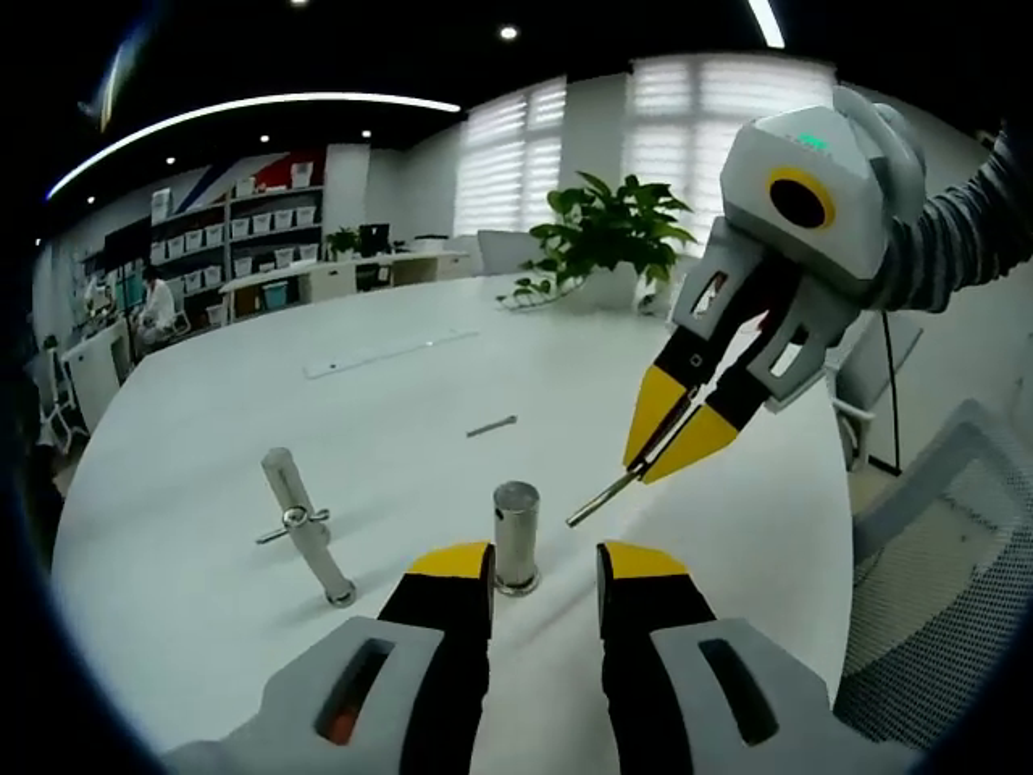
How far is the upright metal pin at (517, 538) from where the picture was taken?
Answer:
about 14.1 centimeters
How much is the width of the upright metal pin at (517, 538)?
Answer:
about 1.8 centimeters
